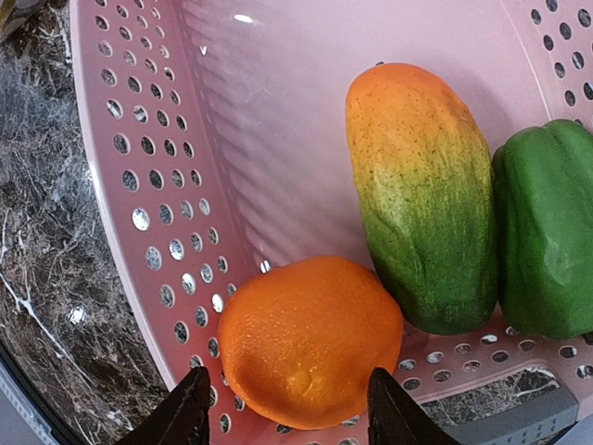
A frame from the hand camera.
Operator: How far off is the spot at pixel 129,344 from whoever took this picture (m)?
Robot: It's about 0.207 meters away.
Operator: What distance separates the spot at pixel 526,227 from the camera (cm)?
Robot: It's roughly 9.1 centimeters from the lens.
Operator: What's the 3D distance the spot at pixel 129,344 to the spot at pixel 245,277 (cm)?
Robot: Around 12.2 centimeters.
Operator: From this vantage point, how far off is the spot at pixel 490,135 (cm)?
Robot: Maybe 13.3 centimeters.
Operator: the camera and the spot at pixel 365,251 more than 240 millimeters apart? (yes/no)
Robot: no
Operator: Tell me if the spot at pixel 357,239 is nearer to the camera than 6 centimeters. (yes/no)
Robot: no
